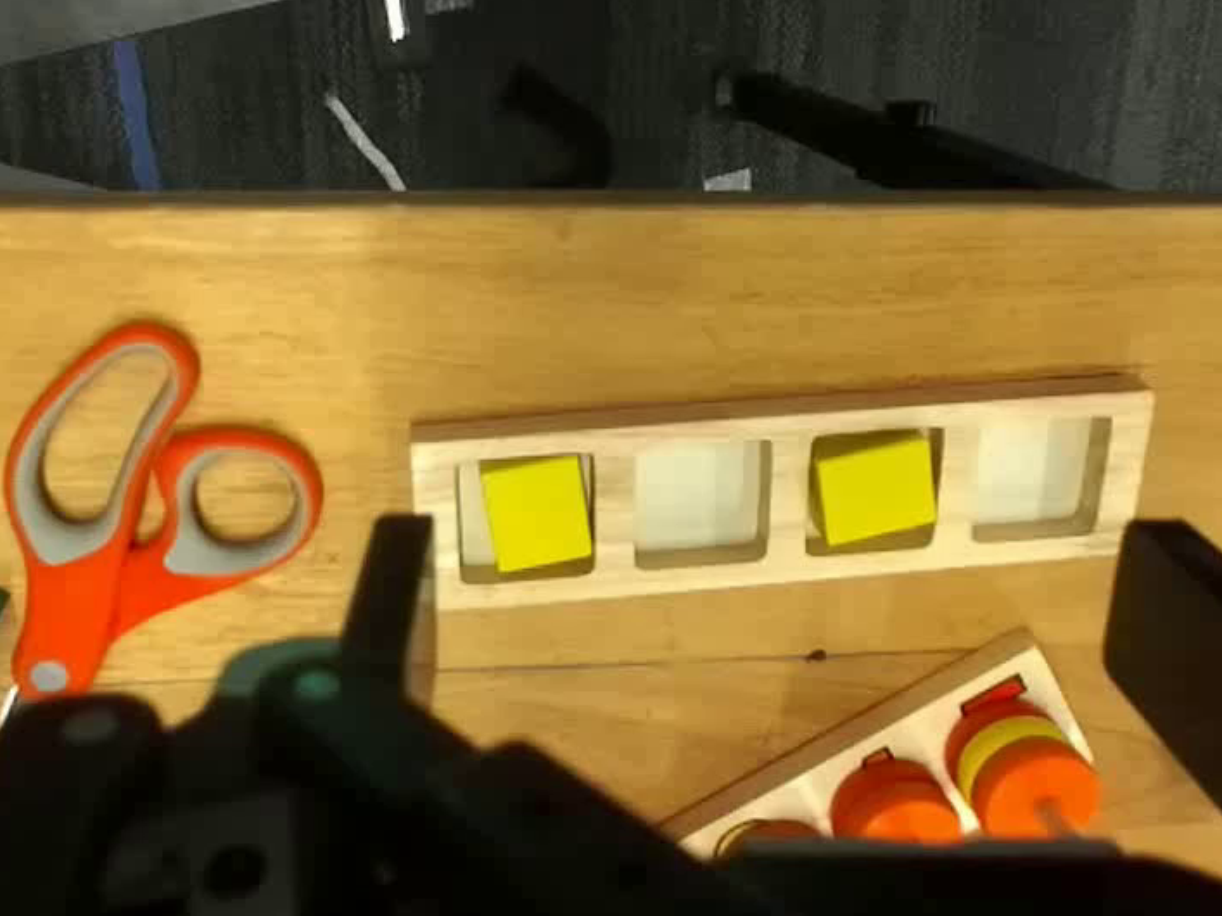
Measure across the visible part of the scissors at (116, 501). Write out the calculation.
Physical size ≈ 7.1 cm
Endpoints: (45, 390), (182, 604)
Apparent size = √((182 - 45)² + (604 - 390)²) = 254 px
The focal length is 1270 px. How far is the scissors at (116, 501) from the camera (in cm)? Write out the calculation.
Depth = focal length · physical size / apparent size = 1270 · 7.1 / 254 = 35.5 cm
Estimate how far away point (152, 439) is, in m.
0.343
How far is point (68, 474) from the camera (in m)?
0.351
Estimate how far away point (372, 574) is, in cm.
13.8
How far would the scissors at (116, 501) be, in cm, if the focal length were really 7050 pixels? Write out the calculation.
Depth = focal length · physical size / apparent size = 7050 · 7.1 / 254 = 197.1 cm
